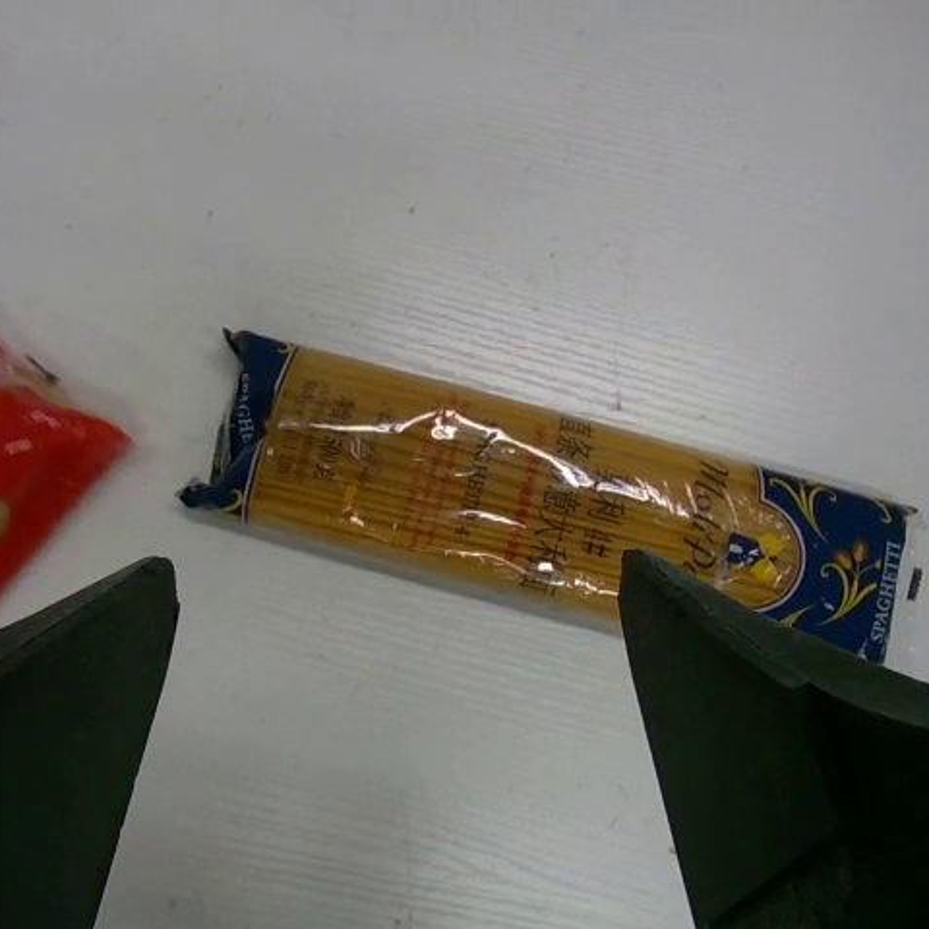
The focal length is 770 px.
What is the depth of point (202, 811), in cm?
29.8
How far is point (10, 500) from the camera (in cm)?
27.4
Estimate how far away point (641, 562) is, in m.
0.138
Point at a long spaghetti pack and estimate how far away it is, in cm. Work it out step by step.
Location: (451, 482)
Endpoints: (223, 422), (908, 605)
Size in the image = √((908 − 223)² + (605 − 422)²) = 709 px
Physical size ≈ 28.1 cm
Distance = focal length × physical size / size in the image = 770 × 28.1 / 709 = 30.5 cm
